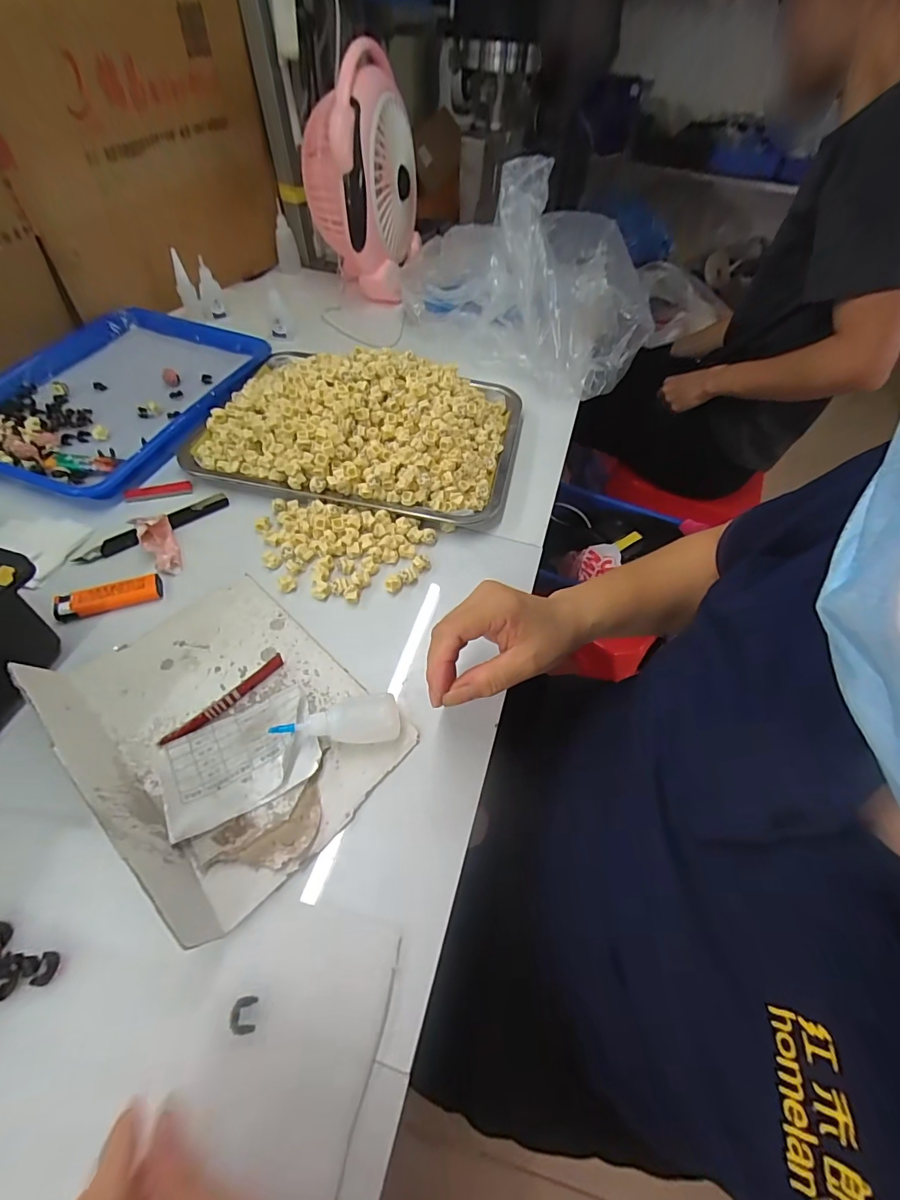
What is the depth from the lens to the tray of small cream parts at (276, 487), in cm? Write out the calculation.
Edge pixels: (191, 435), (508, 496)
True span across the line of sight ~ 36.2 cm
Span in pixels = sqrt((508 - 191)**2 + (496 - 435)**2) = 323 px
Focal length ~ 470 px
Depth = focal length * true span / span in pixels = 470 * 36.2 / 323 = 52.7 cm
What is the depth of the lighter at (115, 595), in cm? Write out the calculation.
Edge pixels: (53, 611), (163, 585)
True span across the line of sight ~ 9.8 cm
Span in pixels = sqrt((163 - 53)**2 + (611 - 585)**2) = 113 px
Depth = focal length * true span / span in pixels = 470 * 9.8 / 113 = 40.8 cm
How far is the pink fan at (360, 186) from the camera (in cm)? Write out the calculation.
Edge pixels: (360, 36), (380, 302)
True span across the line of sight ~ 41.1 cm
Span in pixels = sqrt((380 - 360)**2 + (302 - 36)**2) = 267 px
Depth = focal length * true span / span in pixels = 470 * 41.1 / 267 = 72.3 cm
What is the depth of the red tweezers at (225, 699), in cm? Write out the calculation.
Edge pixels: (160, 747), (282, 657)
True span across the line of sight ~ 11.5 cm
Span in pixels = sqrt((282 - 160)**2 + (747 - 657)**2) = 152 px
Depth = focal length * true span / span in pixels = 470 * 11.5 / 152 = 35.6 cm
